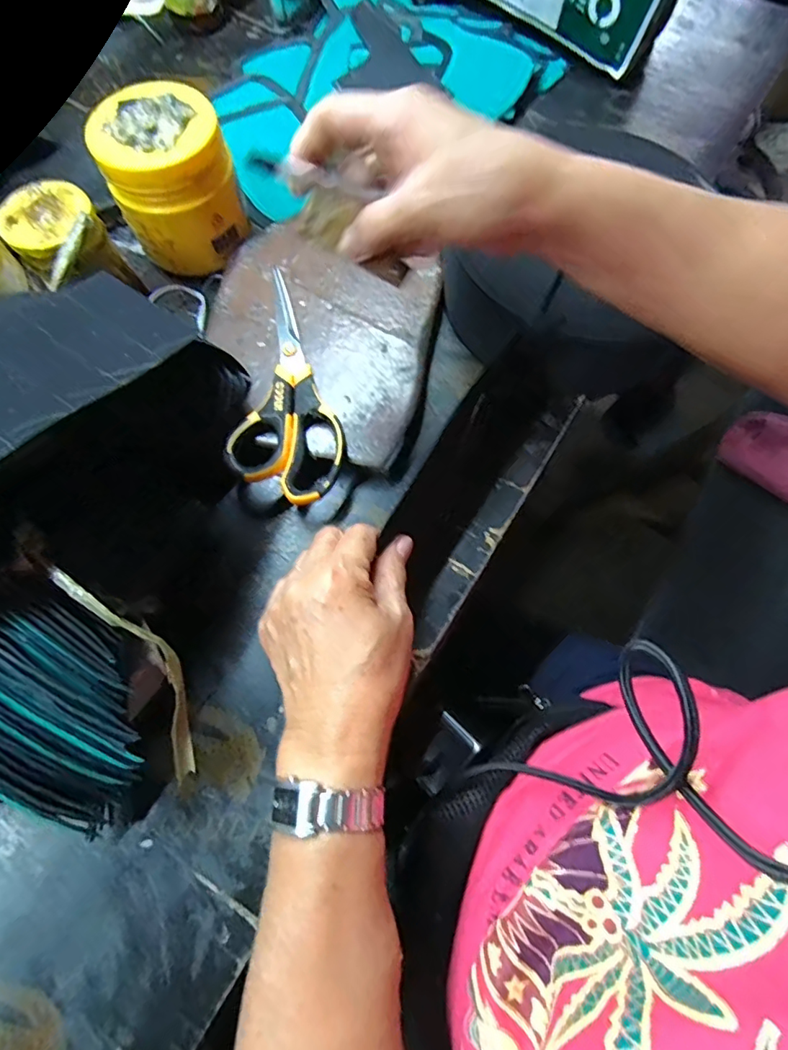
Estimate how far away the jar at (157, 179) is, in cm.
41.1
